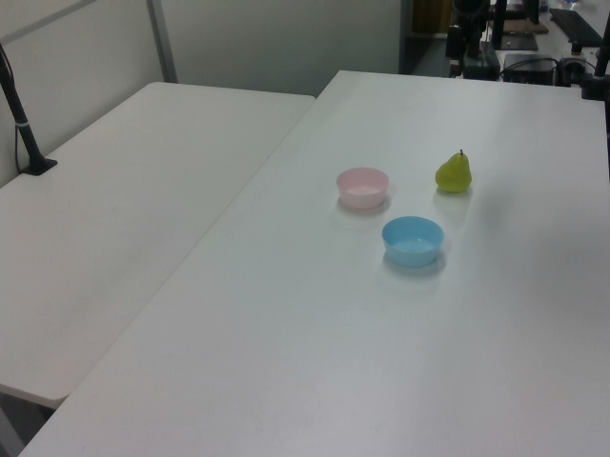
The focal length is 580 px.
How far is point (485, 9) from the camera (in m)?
1.07
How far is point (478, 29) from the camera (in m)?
1.14
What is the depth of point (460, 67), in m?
1.12
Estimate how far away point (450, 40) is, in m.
1.08
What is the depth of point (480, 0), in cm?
105.6
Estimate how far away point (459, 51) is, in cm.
108.7
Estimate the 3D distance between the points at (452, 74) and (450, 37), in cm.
8.5
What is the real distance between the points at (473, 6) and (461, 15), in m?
0.03
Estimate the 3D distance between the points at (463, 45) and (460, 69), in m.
0.05
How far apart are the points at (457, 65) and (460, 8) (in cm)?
10.4
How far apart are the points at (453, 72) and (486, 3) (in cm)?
13.6
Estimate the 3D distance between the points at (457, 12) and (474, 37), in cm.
11.1
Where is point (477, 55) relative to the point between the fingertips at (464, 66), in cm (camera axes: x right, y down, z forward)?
3.0, -2.7, 1.8
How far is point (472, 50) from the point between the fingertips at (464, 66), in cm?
4.5
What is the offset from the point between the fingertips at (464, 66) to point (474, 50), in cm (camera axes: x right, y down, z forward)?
2.4, -3.5, 1.5
